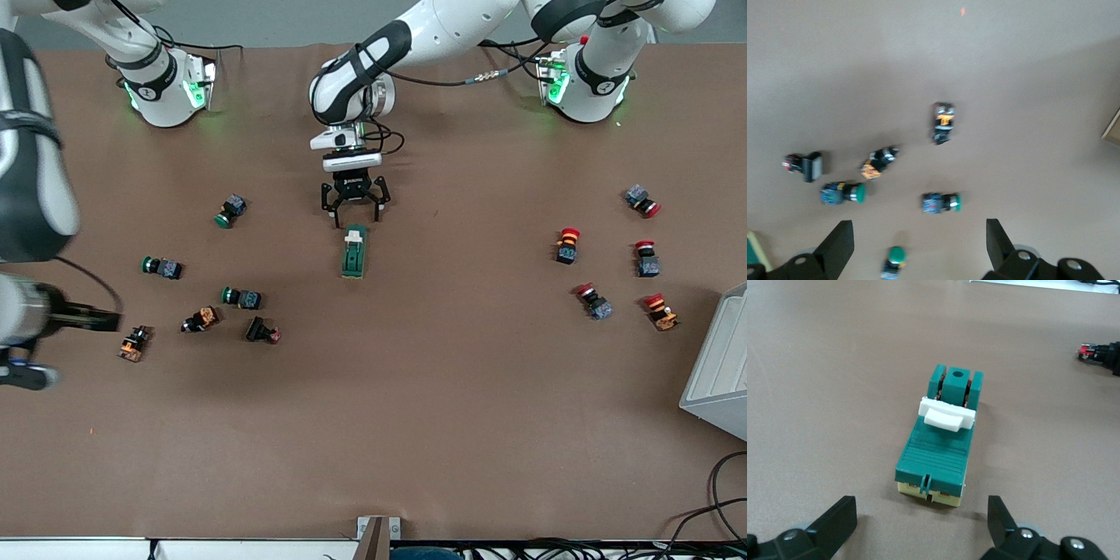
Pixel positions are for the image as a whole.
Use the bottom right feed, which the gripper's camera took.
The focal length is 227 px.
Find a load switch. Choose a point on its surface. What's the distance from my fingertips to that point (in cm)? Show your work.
Where the fingertips would meet: pixel (921, 507), depth ≈ 16.4 cm
Load switch: pixel (941, 449), depth ≈ 15.1 cm
Forward = object depth − fingertip depth = 15.1 − 16.4 = -1.3 cm
Right of the fingertips ≈ 1.5 cm
Down from the fingertips ≈ -4.4 cm
Total distance = √(forward² + right² + down²) = √((-1.3)² + 1.5² + (-4.4)²) = 4.8 cm
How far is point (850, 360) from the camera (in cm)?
28.3
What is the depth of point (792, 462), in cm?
17.2
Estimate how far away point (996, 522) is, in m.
0.126
